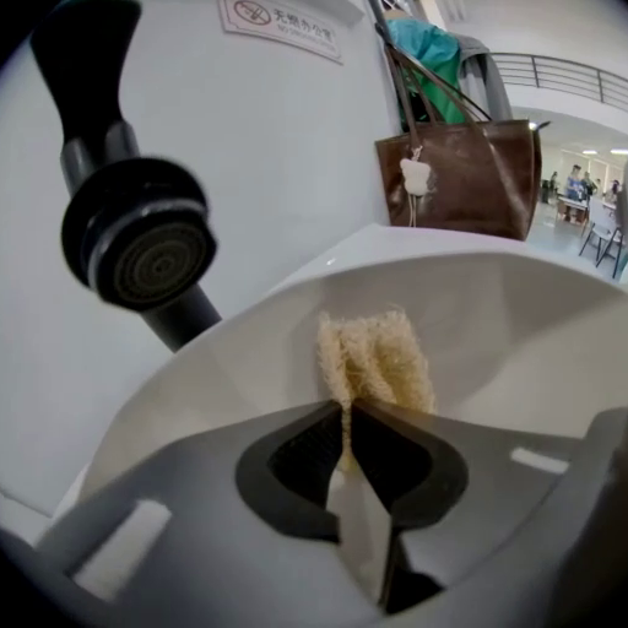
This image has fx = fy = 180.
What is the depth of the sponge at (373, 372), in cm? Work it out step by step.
True size ≈ 6.3 cm
Endpoints: (327, 386), (425, 357)
Size in pixels = √((425 − 327)² + (386 − 357)²) = 102 px
Depth = focal length × true size ÷ size in pixels = 180 × 6.3 ÷ 102 = 11.1 cm
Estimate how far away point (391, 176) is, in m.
0.37
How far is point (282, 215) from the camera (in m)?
0.23
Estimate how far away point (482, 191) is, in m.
0.28
